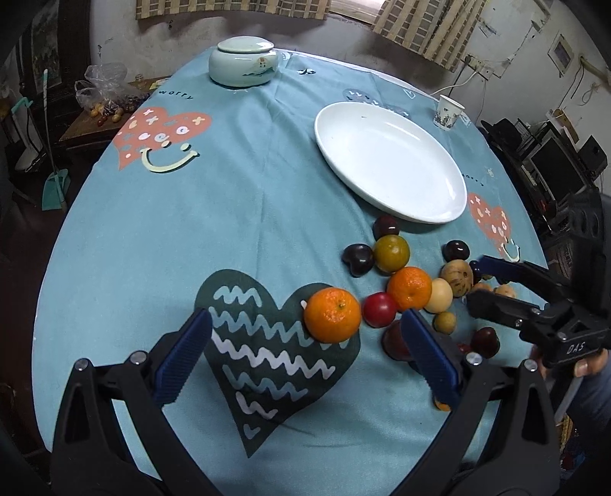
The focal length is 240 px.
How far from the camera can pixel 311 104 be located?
0.365 meters

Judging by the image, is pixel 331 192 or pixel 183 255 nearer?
pixel 183 255

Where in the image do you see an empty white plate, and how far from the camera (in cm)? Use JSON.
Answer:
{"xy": [390, 160], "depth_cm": 32.9}

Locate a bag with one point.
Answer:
(107, 95)

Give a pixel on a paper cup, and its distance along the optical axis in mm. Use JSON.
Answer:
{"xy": [449, 113], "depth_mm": 437}

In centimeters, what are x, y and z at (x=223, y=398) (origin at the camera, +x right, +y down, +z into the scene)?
(-6.3, 12.1, 14.5)

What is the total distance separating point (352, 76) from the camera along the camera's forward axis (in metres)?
0.487

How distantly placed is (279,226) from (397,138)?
28.8cm

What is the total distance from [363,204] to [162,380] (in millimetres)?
257

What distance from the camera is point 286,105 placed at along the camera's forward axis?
0.342 meters

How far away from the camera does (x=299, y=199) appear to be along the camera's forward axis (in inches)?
9.88

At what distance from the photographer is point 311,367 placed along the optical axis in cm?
17.3

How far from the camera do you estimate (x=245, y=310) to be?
184 mm

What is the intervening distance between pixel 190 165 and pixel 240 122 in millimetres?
108

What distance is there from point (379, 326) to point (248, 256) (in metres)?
0.135

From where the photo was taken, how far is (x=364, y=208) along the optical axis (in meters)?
0.266

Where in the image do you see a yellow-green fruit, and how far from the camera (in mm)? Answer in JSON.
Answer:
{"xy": [390, 253], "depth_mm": 211}

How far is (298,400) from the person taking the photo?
15.7 cm

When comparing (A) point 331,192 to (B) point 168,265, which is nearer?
(B) point 168,265

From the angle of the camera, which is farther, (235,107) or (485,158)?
(485,158)

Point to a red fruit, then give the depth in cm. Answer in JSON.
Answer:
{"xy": [379, 310], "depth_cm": 19.1}

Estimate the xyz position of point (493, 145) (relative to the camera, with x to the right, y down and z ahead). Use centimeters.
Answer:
(111.5, -57.4, 97.2)

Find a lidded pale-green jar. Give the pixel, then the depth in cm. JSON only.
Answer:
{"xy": [244, 66], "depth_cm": 31.2}
